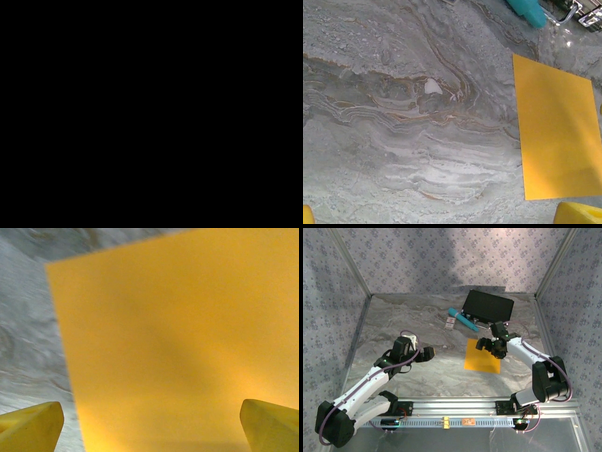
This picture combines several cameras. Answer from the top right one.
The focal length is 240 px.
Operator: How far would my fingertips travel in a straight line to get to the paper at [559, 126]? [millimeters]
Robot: 326mm
